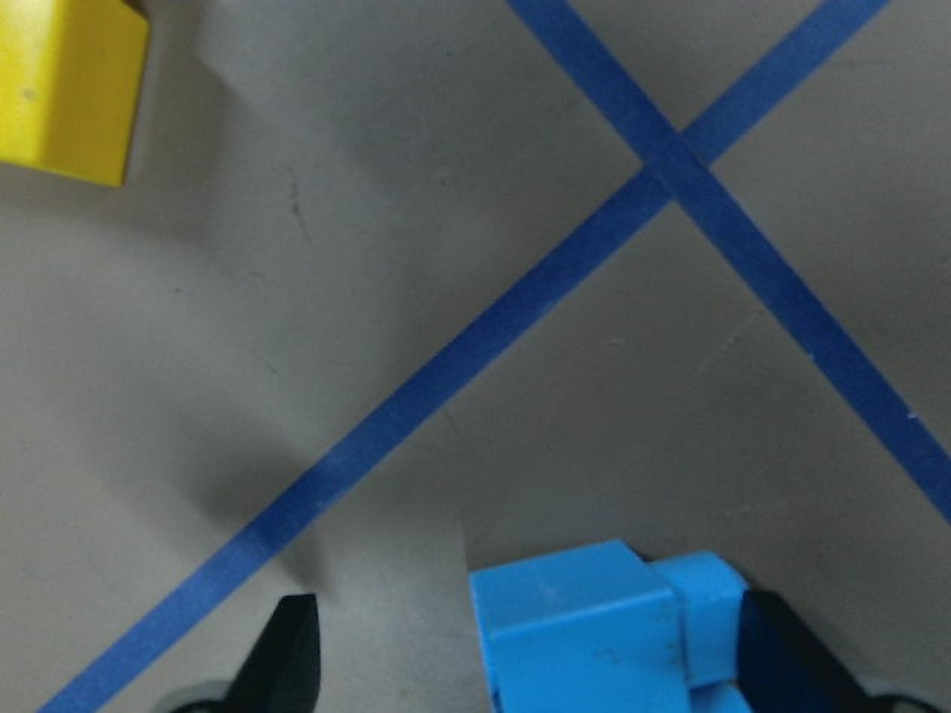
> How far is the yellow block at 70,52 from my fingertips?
148 mm in a straight line.
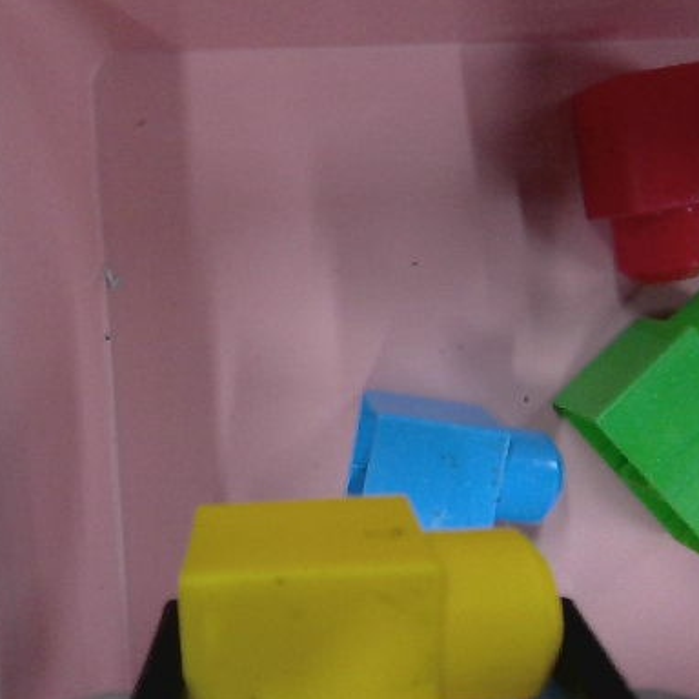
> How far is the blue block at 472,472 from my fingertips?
83 mm in a straight line.
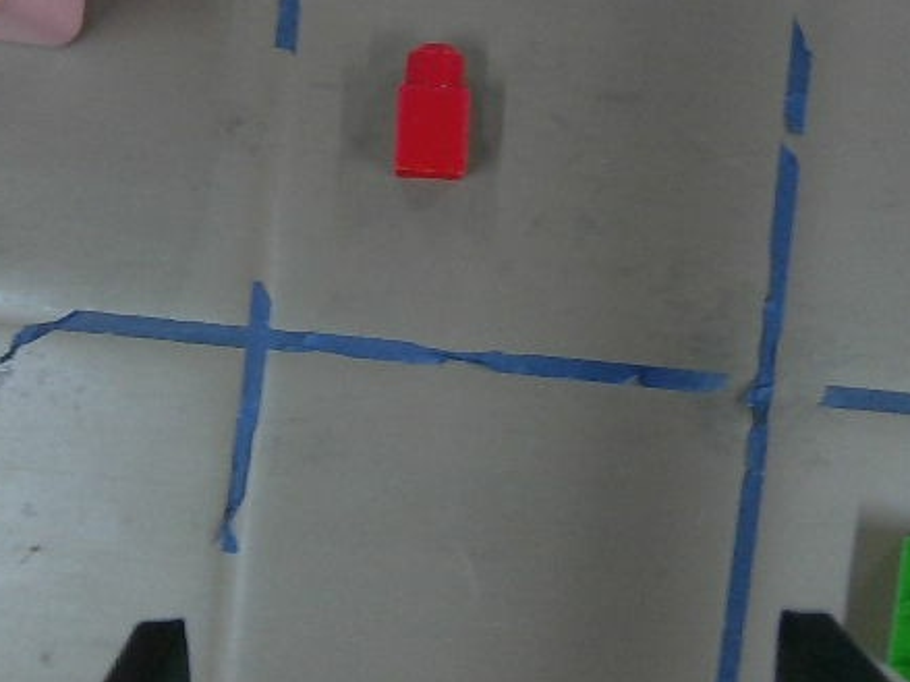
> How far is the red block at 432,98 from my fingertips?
291 mm in a straight line.
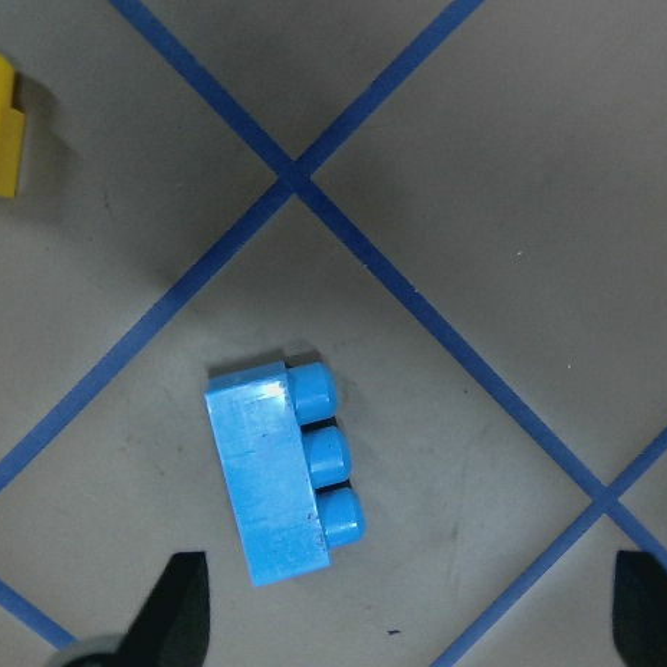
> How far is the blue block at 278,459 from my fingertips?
145 mm in a straight line.
